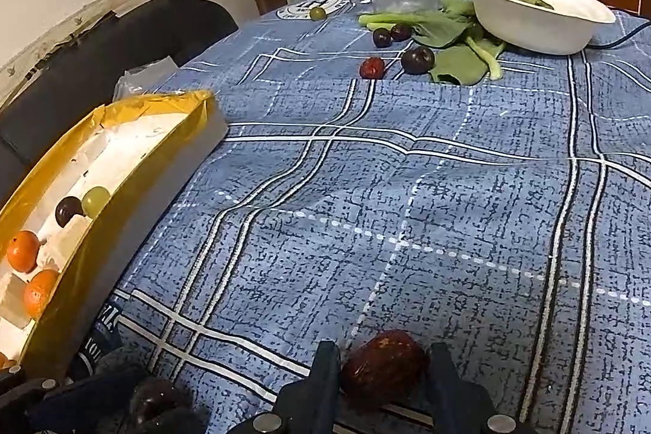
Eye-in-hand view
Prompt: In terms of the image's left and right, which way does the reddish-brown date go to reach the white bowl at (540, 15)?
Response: right

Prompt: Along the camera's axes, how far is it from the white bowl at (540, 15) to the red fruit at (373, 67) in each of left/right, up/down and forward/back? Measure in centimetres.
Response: left 13.4 cm; down 3.8 cm; forward 4.6 cm

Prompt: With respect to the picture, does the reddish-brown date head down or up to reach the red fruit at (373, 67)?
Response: up

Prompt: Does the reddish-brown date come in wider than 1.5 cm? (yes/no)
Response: yes

